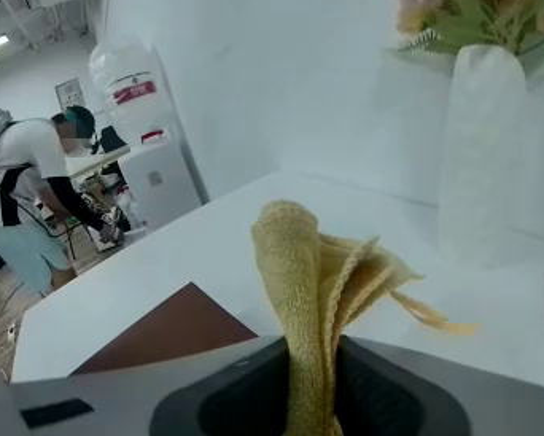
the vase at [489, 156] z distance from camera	13 centimeters.
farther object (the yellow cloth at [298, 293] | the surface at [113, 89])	The surface at [113, 89].
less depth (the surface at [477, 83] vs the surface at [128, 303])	The surface at [477, 83].
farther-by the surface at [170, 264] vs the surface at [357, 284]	26 centimeters.
